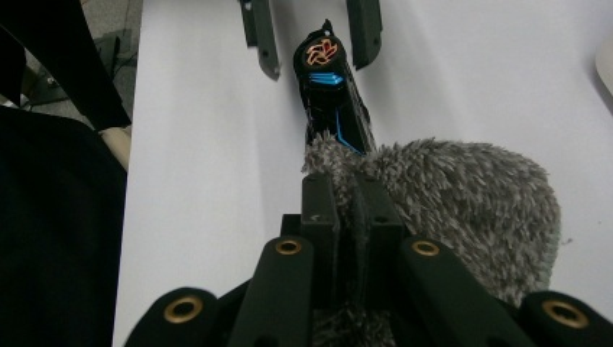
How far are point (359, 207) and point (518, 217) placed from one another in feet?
0.188

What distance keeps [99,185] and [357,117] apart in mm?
270

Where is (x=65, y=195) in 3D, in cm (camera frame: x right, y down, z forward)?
(-20.9, 2.0, 27.0)

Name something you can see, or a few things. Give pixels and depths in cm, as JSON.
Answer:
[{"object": "car", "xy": [328, 93], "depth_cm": 14.4}, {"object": "grey fluffy cloth", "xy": [461, 210], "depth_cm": 10.3}]

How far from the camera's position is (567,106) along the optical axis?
0.676 ft

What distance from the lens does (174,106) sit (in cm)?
23.4

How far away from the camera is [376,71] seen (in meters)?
0.234

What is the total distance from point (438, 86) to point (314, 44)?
0.113 metres

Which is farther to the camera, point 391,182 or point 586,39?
point 586,39

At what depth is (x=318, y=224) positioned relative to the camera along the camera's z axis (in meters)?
0.074

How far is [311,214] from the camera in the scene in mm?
78

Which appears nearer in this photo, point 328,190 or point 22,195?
point 328,190

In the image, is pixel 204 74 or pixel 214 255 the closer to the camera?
pixel 214 255

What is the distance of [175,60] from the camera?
257mm

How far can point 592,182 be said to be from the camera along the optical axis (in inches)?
7.13

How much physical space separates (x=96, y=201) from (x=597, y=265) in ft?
1.188

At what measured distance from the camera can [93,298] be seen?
0.243 m

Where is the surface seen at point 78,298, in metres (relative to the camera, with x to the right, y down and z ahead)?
(-0.174, 0.096, 0.239)
